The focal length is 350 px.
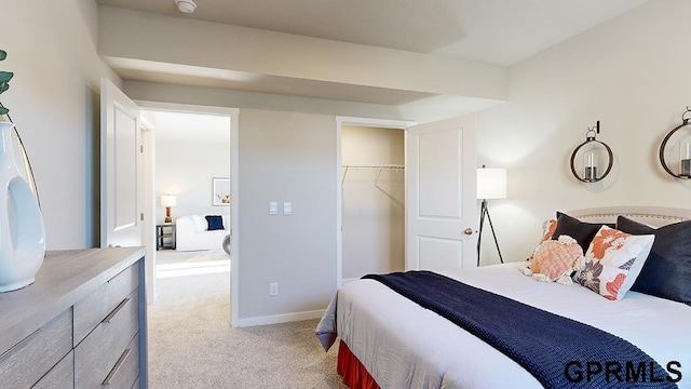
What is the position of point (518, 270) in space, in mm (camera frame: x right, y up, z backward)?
(1205, -529, -2445)

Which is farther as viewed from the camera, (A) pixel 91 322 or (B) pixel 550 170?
(B) pixel 550 170

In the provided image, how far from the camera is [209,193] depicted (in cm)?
816

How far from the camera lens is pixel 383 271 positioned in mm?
4762

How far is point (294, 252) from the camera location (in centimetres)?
339

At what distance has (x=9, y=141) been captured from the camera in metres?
0.88

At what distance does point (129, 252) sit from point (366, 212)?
11.5 feet

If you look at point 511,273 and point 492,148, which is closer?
point 511,273

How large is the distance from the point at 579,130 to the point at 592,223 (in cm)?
78

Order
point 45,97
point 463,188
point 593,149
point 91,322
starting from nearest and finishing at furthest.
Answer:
point 91,322
point 45,97
point 593,149
point 463,188

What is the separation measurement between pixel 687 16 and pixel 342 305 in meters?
2.80

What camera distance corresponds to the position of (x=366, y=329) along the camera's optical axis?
1820mm

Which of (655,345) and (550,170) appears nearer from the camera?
(655,345)

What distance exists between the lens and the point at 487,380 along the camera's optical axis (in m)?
1.12

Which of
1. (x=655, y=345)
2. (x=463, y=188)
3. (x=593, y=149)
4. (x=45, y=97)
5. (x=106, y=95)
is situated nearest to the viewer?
(x=655, y=345)

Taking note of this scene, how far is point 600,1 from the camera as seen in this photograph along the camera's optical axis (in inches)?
94.7

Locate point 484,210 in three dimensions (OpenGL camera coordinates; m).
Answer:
(1.44, -0.16, -3.64)

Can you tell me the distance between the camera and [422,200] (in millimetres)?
3627

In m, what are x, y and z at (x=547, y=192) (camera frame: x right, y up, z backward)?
(1.79, 0.01, -3.10)

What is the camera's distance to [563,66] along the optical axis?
2982 millimetres

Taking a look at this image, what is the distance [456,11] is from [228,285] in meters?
4.00

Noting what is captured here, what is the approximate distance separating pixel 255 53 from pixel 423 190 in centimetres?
205

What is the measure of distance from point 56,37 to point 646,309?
3159 millimetres
